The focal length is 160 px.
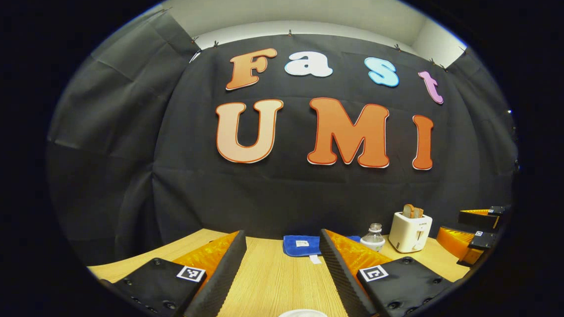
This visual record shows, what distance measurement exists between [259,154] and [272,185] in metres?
0.161

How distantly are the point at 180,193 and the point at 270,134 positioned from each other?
547 millimetres

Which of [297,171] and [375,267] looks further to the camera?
[297,171]

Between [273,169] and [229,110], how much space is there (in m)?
0.388

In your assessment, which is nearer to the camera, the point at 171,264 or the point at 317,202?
the point at 171,264

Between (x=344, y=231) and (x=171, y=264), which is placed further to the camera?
(x=344, y=231)

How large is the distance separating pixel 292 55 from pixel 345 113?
48.3 centimetres

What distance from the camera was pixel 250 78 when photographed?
716mm

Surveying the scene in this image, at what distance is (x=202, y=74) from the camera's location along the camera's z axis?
72.8 cm

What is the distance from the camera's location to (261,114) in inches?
26.81

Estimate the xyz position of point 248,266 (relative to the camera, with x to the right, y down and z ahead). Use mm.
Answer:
(-111, 403, 399)

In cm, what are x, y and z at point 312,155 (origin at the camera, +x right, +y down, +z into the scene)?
(12.8, -1.6, 64.4)

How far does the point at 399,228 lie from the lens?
450 millimetres

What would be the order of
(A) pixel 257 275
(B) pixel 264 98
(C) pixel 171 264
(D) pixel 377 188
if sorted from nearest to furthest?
(C) pixel 171 264
(A) pixel 257 275
(D) pixel 377 188
(B) pixel 264 98

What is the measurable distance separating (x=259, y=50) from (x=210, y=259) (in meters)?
1.056

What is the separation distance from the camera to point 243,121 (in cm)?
69.8

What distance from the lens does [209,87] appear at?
0.743 m

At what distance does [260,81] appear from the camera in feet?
2.325

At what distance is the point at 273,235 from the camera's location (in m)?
0.651

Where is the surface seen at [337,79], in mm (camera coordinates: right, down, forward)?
(274, -445, 662)

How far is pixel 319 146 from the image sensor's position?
64.5cm

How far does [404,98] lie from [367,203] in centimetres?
62.7

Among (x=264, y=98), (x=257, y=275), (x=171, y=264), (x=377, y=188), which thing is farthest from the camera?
(x=264, y=98)
